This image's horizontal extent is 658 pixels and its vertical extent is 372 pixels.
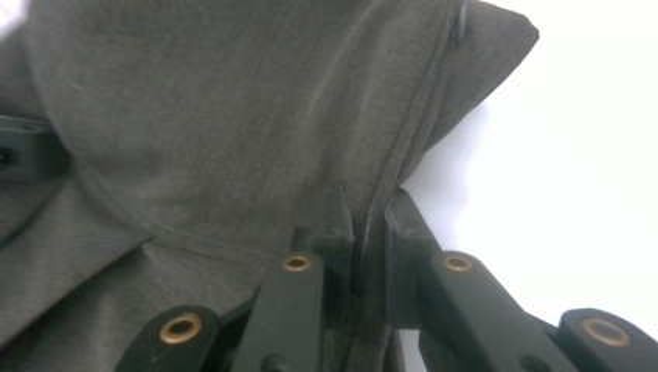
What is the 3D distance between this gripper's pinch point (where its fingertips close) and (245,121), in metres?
0.051

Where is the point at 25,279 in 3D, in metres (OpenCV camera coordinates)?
(-0.144, 0.045, 0.159)

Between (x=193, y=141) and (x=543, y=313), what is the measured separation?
0.162m

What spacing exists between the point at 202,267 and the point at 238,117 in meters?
0.067

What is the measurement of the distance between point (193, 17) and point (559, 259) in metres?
0.177

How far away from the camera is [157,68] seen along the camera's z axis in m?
0.131

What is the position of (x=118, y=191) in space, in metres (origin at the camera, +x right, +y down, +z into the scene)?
(-0.101, 0.003, 0.162)

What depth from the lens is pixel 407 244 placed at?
0.075 meters

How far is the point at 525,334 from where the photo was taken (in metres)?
0.051

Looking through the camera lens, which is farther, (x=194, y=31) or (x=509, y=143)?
(x=509, y=143)

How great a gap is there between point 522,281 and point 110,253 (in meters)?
0.185

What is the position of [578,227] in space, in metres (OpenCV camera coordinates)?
(0.109, 0.018, 0.146)

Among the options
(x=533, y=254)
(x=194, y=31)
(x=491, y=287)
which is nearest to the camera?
(x=491, y=287)

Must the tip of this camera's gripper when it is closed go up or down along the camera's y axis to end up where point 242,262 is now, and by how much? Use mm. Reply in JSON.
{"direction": "down", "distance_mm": 26}

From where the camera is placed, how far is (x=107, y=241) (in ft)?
0.519

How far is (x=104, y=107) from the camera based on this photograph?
0.458ft

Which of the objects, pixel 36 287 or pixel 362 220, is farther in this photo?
pixel 36 287

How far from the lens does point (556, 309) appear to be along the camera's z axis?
141 millimetres

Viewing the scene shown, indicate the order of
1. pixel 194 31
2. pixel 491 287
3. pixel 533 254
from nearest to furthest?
pixel 491 287
pixel 194 31
pixel 533 254

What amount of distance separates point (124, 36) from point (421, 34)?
111 mm

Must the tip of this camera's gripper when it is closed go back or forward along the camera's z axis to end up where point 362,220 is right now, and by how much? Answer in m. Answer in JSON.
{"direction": "back", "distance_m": 0.020}

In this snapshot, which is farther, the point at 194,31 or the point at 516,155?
the point at 516,155

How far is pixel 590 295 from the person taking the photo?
13.9 cm

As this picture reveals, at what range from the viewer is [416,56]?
8.8 cm

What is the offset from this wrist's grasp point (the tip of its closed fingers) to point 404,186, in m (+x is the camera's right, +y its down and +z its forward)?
(0.029, -0.006, 0.058)

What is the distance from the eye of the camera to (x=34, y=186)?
16.7 cm

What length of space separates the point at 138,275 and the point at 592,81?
0.757 feet
